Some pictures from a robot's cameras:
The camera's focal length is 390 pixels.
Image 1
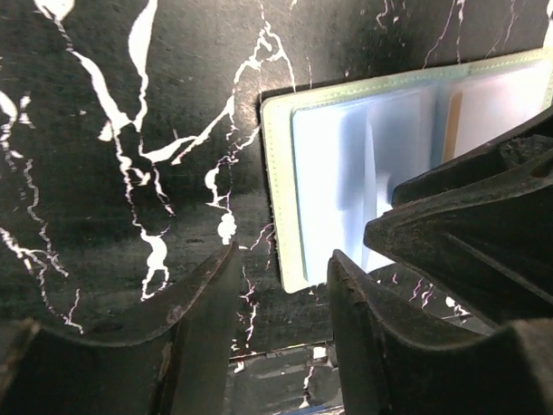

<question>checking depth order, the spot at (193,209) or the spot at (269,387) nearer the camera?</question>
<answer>spot at (193,209)</answer>
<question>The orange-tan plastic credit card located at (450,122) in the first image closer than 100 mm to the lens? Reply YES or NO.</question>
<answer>NO</answer>
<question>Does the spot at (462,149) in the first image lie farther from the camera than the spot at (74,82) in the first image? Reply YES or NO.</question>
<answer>YES</answer>
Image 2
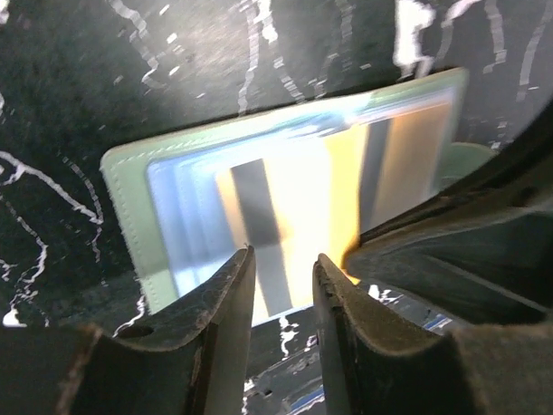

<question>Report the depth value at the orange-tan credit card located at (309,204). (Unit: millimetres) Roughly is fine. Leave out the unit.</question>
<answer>167</answer>
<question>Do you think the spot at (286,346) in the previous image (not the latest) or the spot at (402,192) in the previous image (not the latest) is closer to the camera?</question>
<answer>spot at (402,192) in the previous image (not the latest)</answer>
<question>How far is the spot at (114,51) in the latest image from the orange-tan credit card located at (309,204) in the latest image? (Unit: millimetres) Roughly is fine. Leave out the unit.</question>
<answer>93</answer>
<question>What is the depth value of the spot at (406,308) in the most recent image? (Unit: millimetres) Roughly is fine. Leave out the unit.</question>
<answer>291</answer>
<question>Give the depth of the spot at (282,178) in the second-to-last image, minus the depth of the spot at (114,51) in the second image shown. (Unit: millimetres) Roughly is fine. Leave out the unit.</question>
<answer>72</answer>
